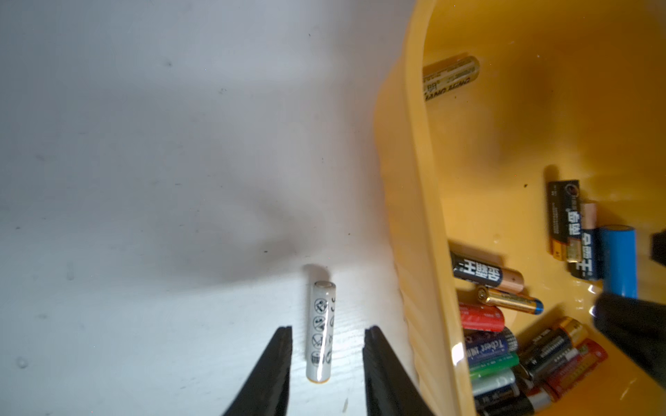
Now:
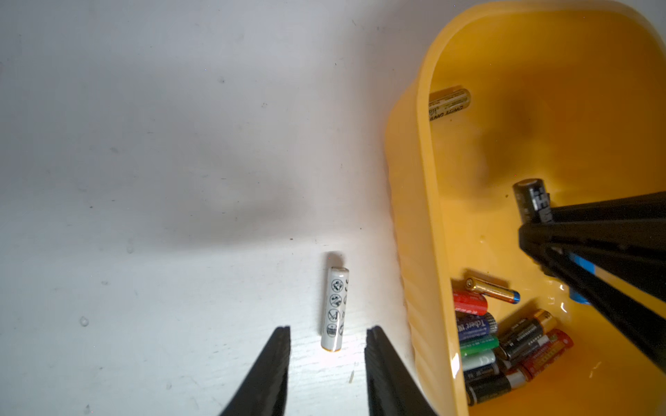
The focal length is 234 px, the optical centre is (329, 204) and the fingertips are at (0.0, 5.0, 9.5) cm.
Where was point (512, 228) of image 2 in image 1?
[531, 223]
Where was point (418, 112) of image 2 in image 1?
[408, 94]
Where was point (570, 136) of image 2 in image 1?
[605, 108]
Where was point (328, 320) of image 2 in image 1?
[312, 347]
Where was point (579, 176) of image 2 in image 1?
[614, 157]
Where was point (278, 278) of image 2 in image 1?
[252, 298]
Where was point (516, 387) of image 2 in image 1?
[540, 410]
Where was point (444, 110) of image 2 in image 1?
[447, 85]
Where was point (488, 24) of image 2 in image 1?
out of view
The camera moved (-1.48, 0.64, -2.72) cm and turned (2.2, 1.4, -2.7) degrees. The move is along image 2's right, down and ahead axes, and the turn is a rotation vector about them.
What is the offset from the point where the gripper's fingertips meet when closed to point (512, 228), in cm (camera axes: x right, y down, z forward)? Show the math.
Same point in image 1: (531, 223)
Lens distortion: small
Without the rotation = (531, 223) rotated by (-2.2, -1.4, 2.7) degrees = (521, 241)
Shift in y = 241 - 228 = 13 px
Pixels from centre = 241 - 204 = 37 px
Depth = (focal length · move down - pixels from centre · move ahead) / shift = (234 · 0.64 - 37 · (-2.72)) / 13 = (149.76 - (-100.64)) / 13 = 250.4 / 13 = 19.3 cm
Right of the camera = (x - centre x) · depth / focal length = (512 - 329) · 19.3 / 234 = 15.1 cm
Down from the camera = (y - centre y) · depth / focal length = (228 - 204) · 19.3 / 234 = 2.0 cm
Offset = (right, down, depth) - fingertips = (15.1, 2.0, 19.3) - (0.0, 5.0, 9.5) = (15.1, -3.0, 9.8) cm
Between the fingers? no
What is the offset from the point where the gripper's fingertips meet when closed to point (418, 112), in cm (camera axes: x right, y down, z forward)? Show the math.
Same point in image 1: (408, 94)
Lens distortion: small
Without the rotation = (408, 94) rotated by (-2.2, -1.4, 2.7) degrees = (405, 109)
Shift in x = 405 - 418 = -13 px
Pixels from centre = 405 - 329 = 76 px
Depth = (focal length · move right - pixels from centre · move ahead) / shift = (234 · (-1.48) - 76 · (-2.72)) / (-13) = (-346.32 - (-206.72)) / (-13) = -139.6 / (-13) = 10.7 cm
Right of the camera ≈ 4.1 cm
Down from the camera ≈ -3.9 cm
Offset = (right, down, depth) - fingertips = (4.1, -3.9, 10.7) - (0.0, 5.0, 9.5) = (4.1, -8.9, 1.2) cm
Between the fingers? no
